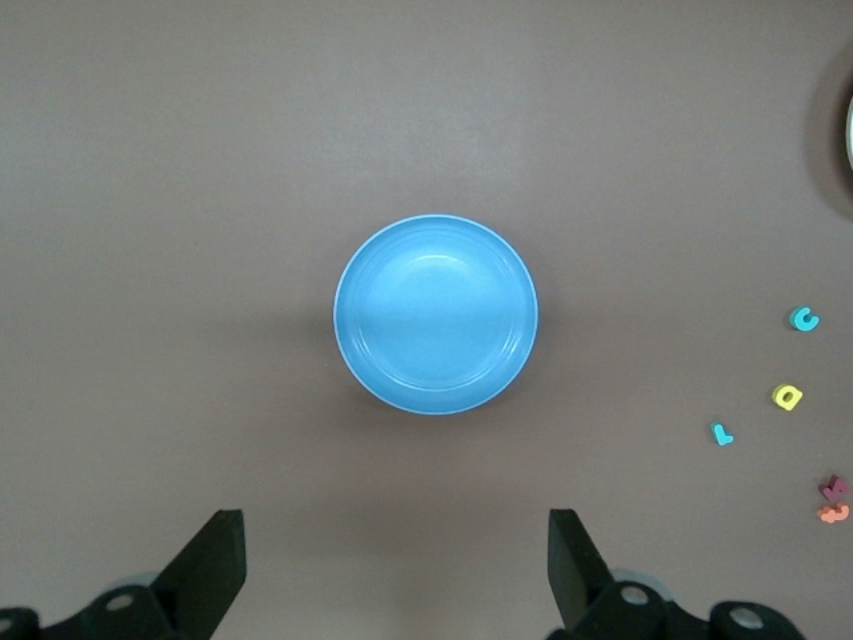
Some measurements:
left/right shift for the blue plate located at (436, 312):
Right 0.6 inches
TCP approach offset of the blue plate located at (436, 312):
14.2 inches
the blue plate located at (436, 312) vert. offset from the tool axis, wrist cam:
Up 1.7 inches
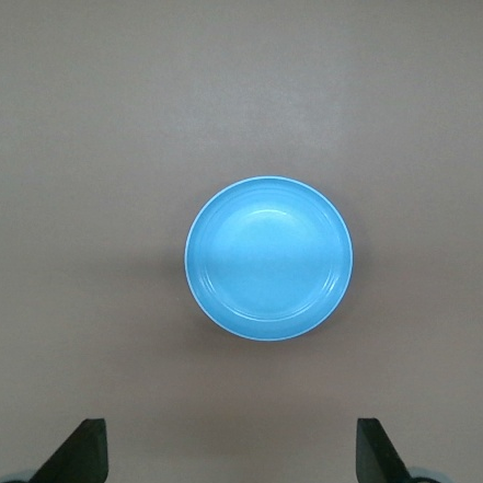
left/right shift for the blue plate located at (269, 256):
Right 0.9 inches
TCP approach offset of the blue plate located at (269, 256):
14.2 inches
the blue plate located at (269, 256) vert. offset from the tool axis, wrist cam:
Up 1.7 inches
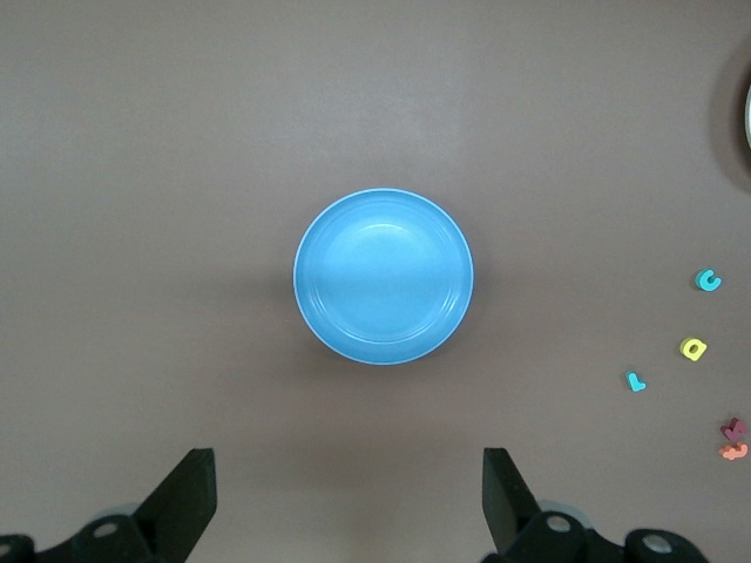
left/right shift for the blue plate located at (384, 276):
Right 0.6 inches
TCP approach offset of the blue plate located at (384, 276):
14.2 inches
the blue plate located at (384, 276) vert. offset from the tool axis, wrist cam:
Up 1.7 inches
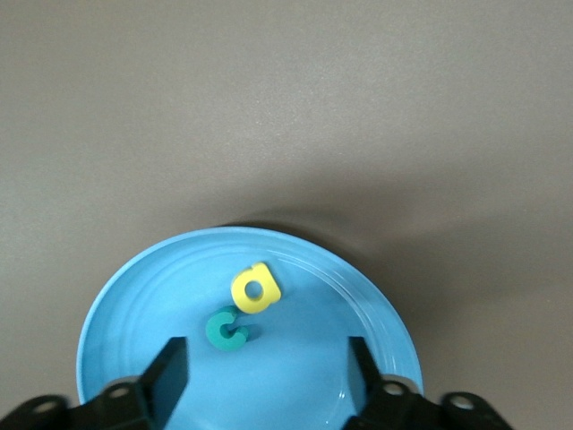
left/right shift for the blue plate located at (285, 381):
Right 0.3 inches
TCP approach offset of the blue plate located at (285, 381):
1.8 inches
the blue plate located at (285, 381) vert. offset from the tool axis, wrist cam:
Down 1.6 inches
